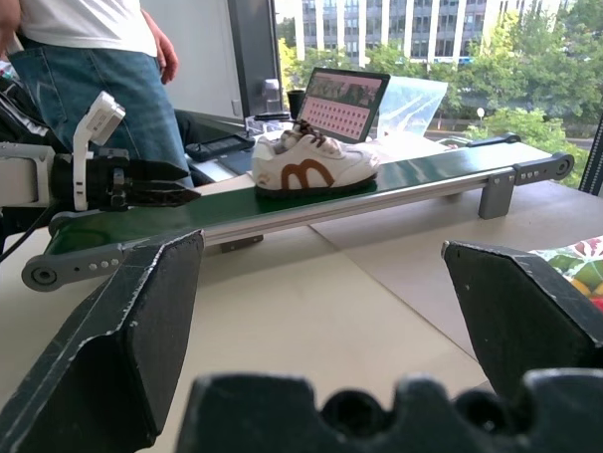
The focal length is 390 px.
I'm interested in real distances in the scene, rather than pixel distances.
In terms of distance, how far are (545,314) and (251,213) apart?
374 millimetres

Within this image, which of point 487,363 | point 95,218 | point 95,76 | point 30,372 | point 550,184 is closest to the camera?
point 30,372

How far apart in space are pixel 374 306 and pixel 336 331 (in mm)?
52

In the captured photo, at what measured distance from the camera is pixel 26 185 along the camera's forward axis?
0.368 metres

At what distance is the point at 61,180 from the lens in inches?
15.09

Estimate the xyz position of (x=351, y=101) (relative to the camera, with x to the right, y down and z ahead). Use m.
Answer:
(0.121, -0.300, 0.942)

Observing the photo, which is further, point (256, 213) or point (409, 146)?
point (409, 146)

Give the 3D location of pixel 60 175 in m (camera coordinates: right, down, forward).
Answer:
(-0.238, -0.050, 0.383)

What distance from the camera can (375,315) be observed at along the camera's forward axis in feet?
1.228

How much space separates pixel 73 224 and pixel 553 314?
0.444 meters

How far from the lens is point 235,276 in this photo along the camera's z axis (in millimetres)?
434

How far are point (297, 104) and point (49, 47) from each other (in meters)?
0.596

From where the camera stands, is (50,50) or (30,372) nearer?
(30,372)

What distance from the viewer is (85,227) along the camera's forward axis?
40.1 cm

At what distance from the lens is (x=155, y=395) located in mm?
65

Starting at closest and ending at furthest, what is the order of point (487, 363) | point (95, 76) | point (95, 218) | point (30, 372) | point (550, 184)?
point (30, 372) < point (487, 363) < point (95, 218) < point (550, 184) < point (95, 76)

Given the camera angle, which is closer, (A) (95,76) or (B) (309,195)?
(B) (309,195)

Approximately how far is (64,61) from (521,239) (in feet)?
3.021

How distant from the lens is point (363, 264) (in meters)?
0.450

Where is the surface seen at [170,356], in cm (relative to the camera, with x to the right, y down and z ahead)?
(-2.5, 2.5, 7.4)

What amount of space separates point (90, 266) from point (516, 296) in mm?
373

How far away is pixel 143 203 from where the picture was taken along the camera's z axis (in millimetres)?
428

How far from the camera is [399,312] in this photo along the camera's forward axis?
0.377m
